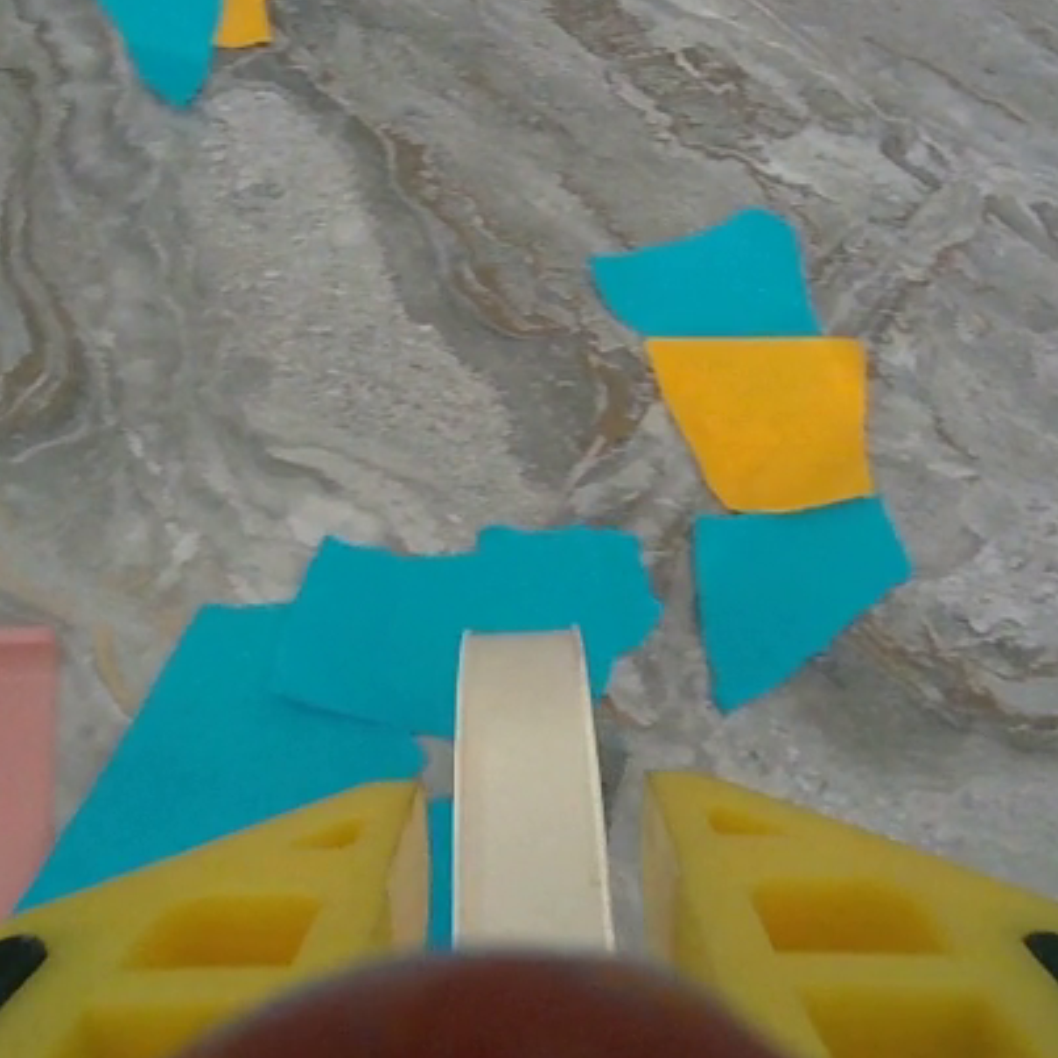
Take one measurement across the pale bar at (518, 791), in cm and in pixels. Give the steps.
True span ≈ 1.2 cm
Endpoints: (455, 792), (599, 790)
Span in pixels = sqrt((599 - 455)^2 + (792 - 790)^2) = 144 px
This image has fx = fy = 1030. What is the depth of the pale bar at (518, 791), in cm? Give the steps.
Depth = focal length * true span / span in pixels = 1030 * 1.2 / 144 = 8.6 cm
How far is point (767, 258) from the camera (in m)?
0.321
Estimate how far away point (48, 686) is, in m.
0.238
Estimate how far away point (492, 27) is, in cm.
34.7
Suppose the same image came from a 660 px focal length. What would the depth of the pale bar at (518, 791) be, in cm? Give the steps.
Depth = focal length * true span / span in pixels = 660 * 1.2 / 144 = 5.5 cm
